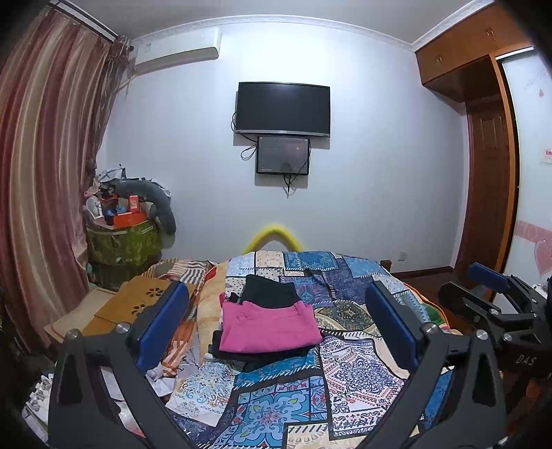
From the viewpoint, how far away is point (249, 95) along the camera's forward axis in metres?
1.418

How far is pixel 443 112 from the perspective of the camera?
1521mm

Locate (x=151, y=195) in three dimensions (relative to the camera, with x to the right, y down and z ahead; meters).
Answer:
(-0.973, -0.214, 1.439)

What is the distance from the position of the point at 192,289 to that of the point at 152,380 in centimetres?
48.5

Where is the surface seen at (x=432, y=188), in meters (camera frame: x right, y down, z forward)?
(1.583, -0.350, 1.711)

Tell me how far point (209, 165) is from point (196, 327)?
1.288m

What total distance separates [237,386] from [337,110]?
184.4 centimetres

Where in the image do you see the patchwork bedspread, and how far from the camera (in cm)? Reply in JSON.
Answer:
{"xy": [352, 376], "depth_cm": 32.0}

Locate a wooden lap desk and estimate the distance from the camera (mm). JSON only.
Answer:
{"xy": [145, 301], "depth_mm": 680}

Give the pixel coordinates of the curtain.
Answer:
(45,173)

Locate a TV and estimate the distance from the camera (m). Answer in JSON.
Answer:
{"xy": [283, 109], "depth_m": 1.452}

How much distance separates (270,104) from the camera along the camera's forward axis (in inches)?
56.68

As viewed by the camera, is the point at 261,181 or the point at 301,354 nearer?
the point at 301,354

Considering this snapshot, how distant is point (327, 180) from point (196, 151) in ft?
3.582

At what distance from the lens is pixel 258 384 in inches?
14.04

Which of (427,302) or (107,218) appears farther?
(107,218)

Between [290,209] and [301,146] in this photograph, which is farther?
[290,209]

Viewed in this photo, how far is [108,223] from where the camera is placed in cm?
120.7

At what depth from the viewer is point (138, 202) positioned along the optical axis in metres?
1.354

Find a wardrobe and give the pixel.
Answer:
[490, 145]

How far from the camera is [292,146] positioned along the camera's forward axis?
59.83 inches

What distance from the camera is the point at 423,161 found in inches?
64.72
